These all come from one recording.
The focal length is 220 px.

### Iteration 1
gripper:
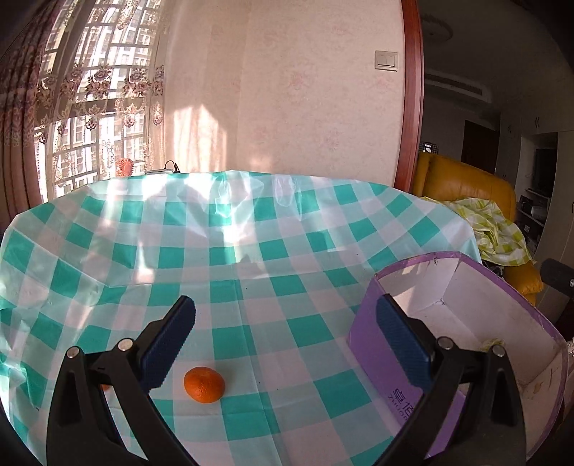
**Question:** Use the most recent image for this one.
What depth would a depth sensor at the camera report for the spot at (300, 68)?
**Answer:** 75.2 cm

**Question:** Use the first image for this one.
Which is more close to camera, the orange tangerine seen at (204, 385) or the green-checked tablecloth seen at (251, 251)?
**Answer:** the orange tangerine


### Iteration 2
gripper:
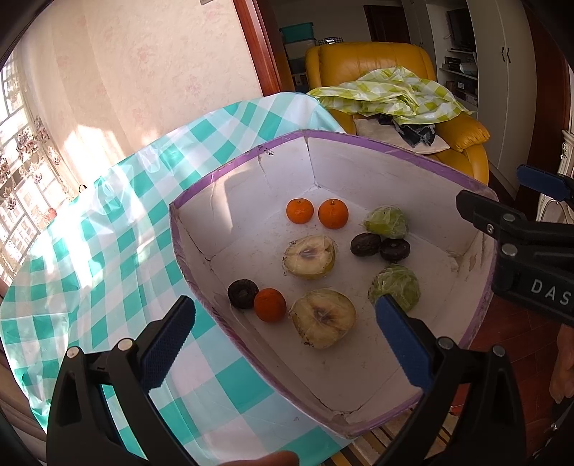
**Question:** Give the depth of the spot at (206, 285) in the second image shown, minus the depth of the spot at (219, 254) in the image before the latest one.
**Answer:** -26.6 cm

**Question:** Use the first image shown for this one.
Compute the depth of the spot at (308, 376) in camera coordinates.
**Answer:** 23.4 cm

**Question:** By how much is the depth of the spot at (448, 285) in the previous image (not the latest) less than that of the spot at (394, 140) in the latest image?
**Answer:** 48.8 cm

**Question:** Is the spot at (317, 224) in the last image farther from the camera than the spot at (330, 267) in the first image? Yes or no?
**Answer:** no

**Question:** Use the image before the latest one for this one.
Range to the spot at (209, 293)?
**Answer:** 36.1 cm

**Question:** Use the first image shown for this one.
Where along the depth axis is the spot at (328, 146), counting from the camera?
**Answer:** 82.9 cm

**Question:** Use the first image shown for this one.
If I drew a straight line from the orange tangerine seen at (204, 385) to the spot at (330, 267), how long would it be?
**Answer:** 34.4 cm

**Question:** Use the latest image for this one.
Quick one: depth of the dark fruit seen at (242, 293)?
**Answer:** 25.2 cm

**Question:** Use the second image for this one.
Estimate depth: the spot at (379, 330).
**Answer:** 20.3 cm

